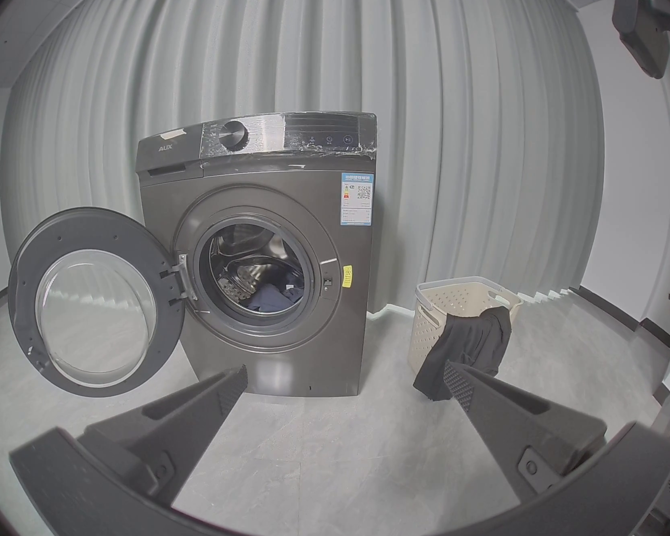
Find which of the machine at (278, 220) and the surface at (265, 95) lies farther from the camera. The surface at (265, 95).
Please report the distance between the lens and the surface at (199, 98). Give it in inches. 28 inches.
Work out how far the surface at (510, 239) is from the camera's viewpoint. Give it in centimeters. 101 centimeters.
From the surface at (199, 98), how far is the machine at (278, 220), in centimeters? 92 centimeters.
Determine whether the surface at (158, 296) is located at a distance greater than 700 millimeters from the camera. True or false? False.
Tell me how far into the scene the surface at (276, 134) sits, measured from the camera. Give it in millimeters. 367 millimeters.
